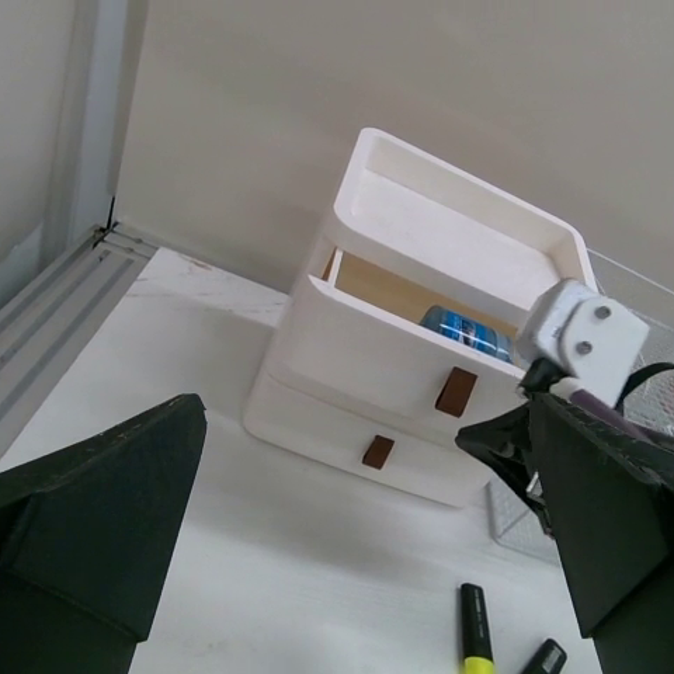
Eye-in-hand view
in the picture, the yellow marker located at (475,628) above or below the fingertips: Below.
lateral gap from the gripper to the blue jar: Right 5 cm.
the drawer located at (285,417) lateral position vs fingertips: Left 9 cm.
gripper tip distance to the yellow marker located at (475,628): 42 cm.
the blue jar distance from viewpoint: 43 cm.
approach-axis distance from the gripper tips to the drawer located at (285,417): 20 cm.
